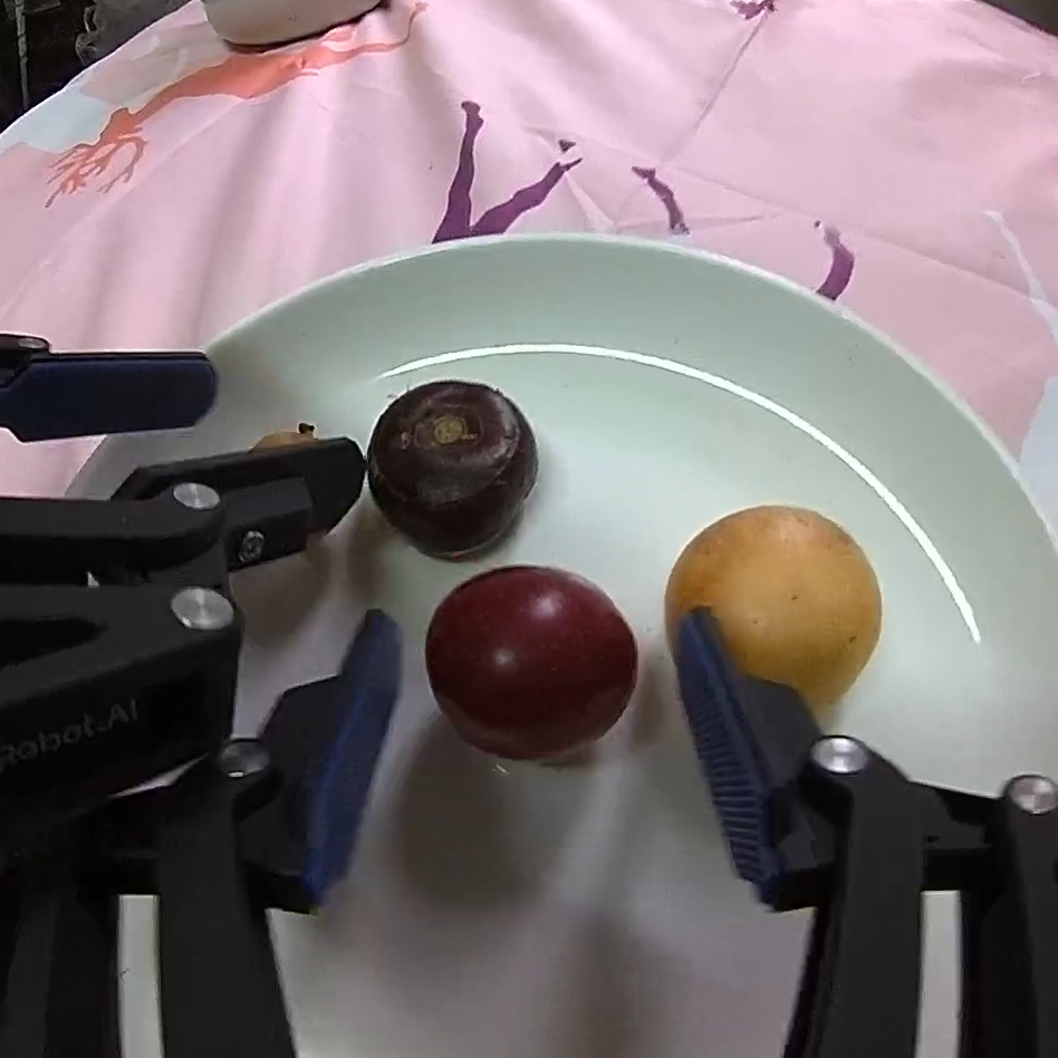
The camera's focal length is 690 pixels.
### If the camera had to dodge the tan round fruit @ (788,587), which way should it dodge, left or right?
left

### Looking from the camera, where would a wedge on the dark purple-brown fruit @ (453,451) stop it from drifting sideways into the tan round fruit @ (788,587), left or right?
right

